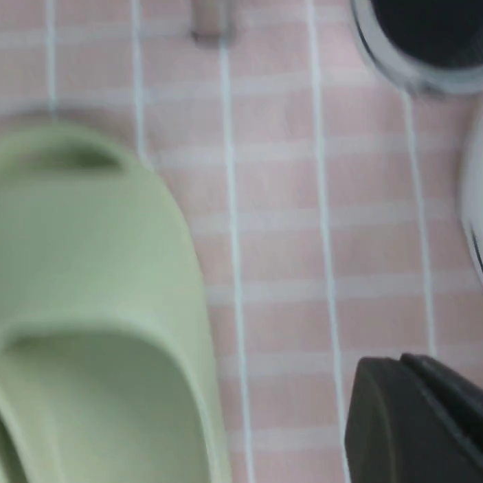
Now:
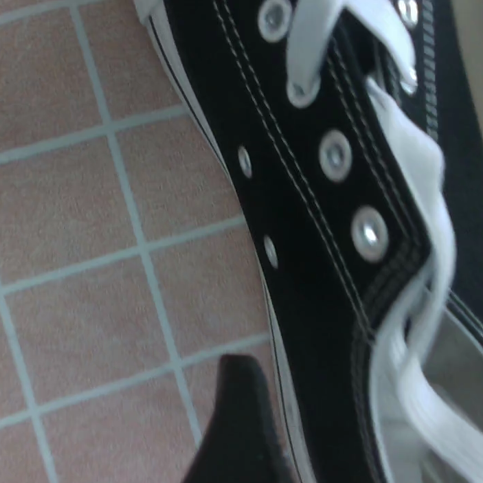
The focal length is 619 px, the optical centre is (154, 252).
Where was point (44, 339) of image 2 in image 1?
hidden
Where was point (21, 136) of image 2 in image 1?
[372, 285]
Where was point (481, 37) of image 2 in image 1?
out of view
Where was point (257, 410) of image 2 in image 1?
on the gripper
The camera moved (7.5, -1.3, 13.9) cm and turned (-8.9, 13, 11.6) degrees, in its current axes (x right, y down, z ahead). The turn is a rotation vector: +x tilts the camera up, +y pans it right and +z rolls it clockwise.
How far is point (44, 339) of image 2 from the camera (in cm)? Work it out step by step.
In image 1: hidden, so can't triangulate
Estimated depth: about 19.5 cm
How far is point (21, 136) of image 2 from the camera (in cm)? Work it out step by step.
In image 1: (372, 285)
Lens distortion: small
Without the rotation = (372, 285) rotated by (8.9, -13, -11.6) degrees = (218, 161)
Disparity in x = 218 - 21 = 197 px
Pixels from centre = 218 - 154 = 64 px
Depth = (focal length * move right - pixels from centre * move ahead) / disparity = (619 * 7.5 - 64 * 13.9) / 197 = (4642.5 - 889.6) / 197 = 3752.9 / 197 = 19.1 cm
